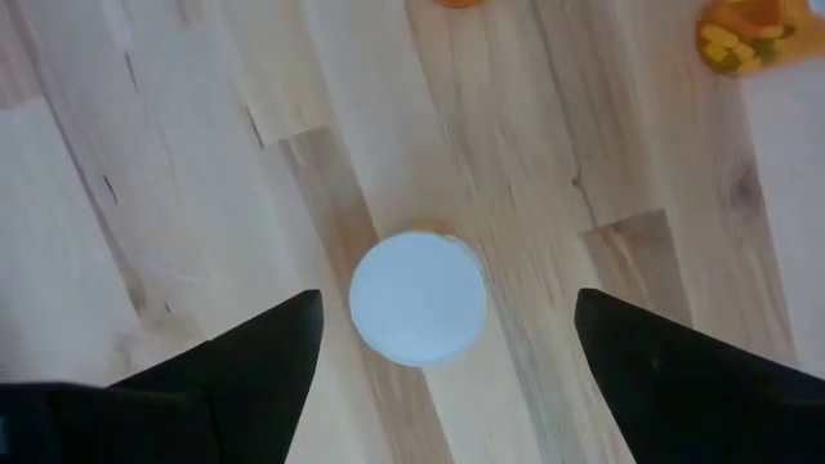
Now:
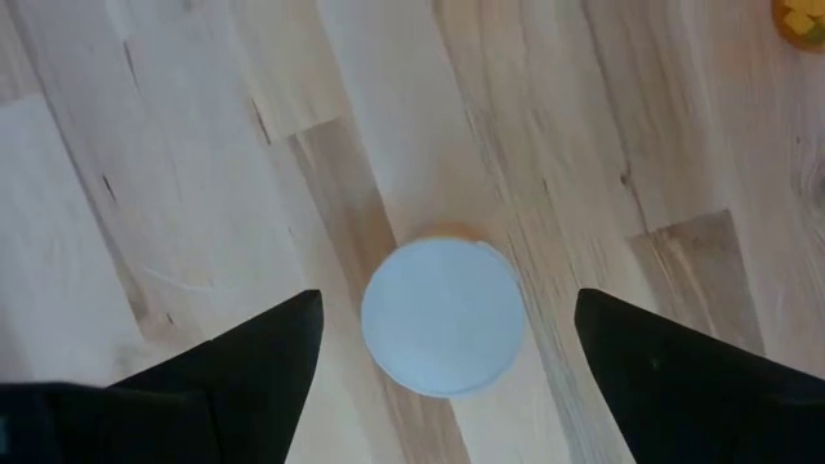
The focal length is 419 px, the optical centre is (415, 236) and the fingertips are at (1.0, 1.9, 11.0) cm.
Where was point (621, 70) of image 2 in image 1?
[574, 86]
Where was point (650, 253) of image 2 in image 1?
[599, 245]
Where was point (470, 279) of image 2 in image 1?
[441, 265]
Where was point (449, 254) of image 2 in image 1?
[423, 246]
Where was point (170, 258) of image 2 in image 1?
[167, 251]
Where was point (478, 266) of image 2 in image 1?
[448, 256]
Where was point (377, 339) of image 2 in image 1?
[363, 317]
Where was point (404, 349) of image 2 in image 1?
[388, 327]
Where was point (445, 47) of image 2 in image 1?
[421, 66]
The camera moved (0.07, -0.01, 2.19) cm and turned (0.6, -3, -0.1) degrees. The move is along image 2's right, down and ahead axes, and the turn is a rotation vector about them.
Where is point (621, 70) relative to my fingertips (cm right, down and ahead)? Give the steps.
Same point in image 1: (574, 86)
Lens distortion: small
Without the rotation = (574, 86) rotated by (-0.6, 3, 0.1) degrees = (599, 88)
Shift in x = 599 − 621 = -22 px
Pixels from centre = 599 − 415 = 184 px
Depth = (focal length × move right − pixels from centre × move ahead) / shift = (419 × 0.07 − 184 × 2.19) / (-22) = (29.33 − 402.96) / (-22) = -373.63 / (-22) = 17.0 cm
Right of the camera ≈ 8.5 cm
Down from the camera ≈ -6.8 cm
Offset = (right, down, depth) − fingertips = (8.5, -6.8, 17.0) − (1.0, 1.9, 11.0) = (7.5, -8.7, 6.0) cm
Between the fingers? no
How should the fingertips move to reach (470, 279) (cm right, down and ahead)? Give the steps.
Same point in image 1: (441, 265)
Lens distortion: small
Without the rotation = (441, 265) rotated by (-0.6, 3, 0.1) degrees = (463, 270)
Shift in y = 270 − 279 = -9 px, too small to triangulate
Depth by eye ≈ 11.0 cm
Right of the camera = (x − centre x) × depth / focal length = (470 − 415) × 11.0 / 419 = 1.4 cm
Down from the camera = (y − centre y) × depth / focal length = (279 − 236) × 11.0 / 419 = 1.1 cm
Offset = (right, down, depth) − fingertips = (1.4, 1.1, 11.0) − (1.0, 1.9, 11.0) = (0.4, -0.8, 0.0) cm
Between the fingers? yes
